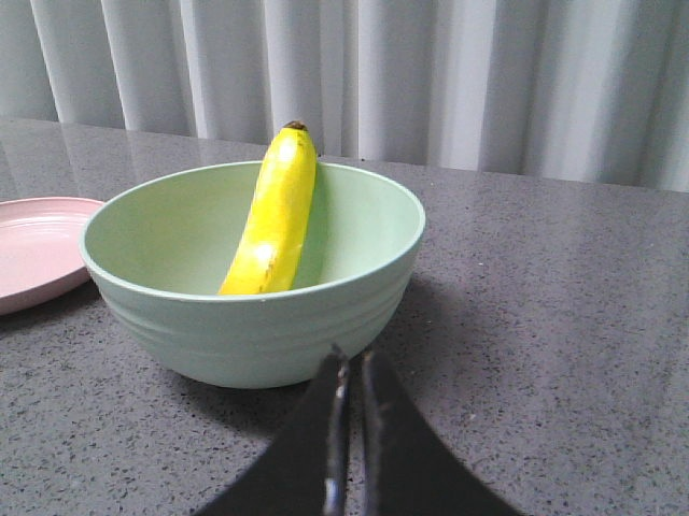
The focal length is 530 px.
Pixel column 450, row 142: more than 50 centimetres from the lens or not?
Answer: Yes.
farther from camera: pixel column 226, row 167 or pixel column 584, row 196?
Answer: pixel column 584, row 196
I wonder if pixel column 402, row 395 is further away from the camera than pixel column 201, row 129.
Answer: No.
